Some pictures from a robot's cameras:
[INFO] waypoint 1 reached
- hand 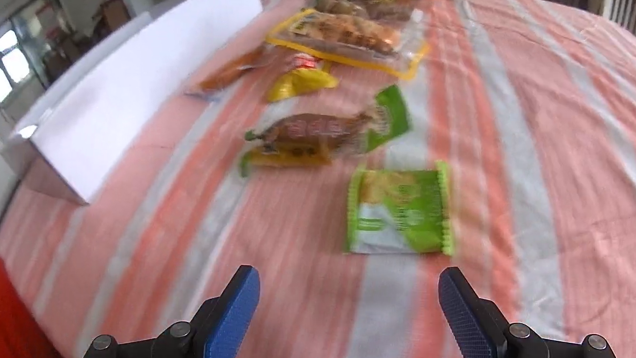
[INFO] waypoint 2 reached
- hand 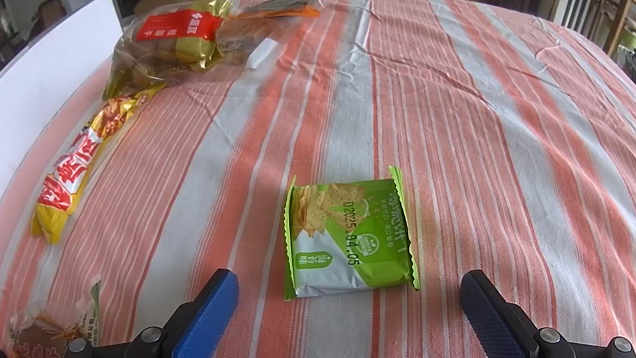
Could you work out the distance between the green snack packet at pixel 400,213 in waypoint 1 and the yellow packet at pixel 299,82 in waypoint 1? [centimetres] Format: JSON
{"answer_cm": 16.1}

